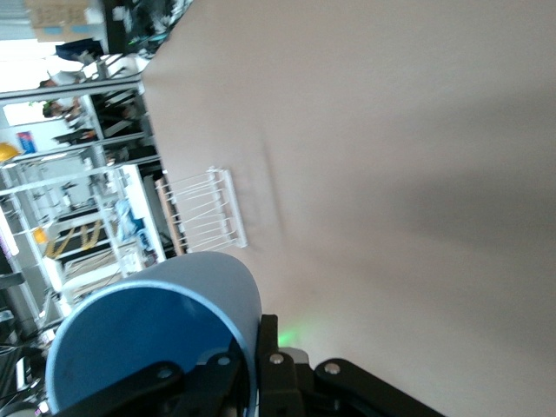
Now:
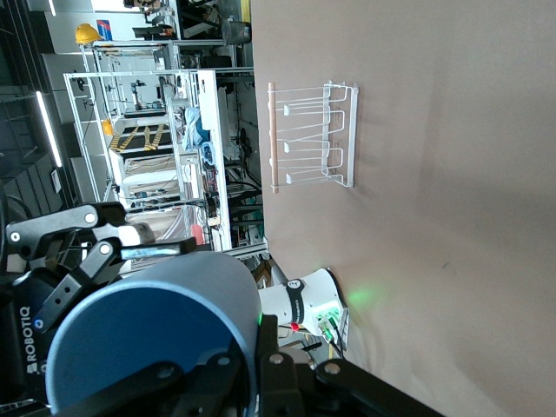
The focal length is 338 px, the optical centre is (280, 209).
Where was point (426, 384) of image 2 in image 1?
hidden
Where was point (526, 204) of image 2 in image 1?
[331, 235]
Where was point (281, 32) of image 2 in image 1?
[173, 131]
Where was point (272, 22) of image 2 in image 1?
[165, 124]
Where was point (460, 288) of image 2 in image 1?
[325, 307]
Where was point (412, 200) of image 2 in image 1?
[281, 247]
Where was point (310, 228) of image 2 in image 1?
hidden
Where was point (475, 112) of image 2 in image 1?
[290, 179]
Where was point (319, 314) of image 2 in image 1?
hidden
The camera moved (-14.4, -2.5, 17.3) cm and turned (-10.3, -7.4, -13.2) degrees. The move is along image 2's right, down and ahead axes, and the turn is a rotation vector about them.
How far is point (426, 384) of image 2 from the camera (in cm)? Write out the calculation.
Same point in image 1: hidden, so can't triangulate
Depth by eye ≈ 67.2 cm
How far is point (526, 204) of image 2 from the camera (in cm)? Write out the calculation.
Same point in image 1: (331, 235)
Lens distortion: small
With the camera's turn undone = (331, 235) rotated by (10.3, 7.4, 13.2) degrees = (376, 191)
Disparity in x = 376 - 526 = -150 px
Pixels from centre = 376 - 280 = 96 px
Depth = (focal length · move right - pixels from centre · move ahead) / disparity = (338 · (-14.4) - 96 · 17.3) / (-150) = (-4867.2 - 1660.8) / (-150) = -6528 / (-150) = 43.5 cm
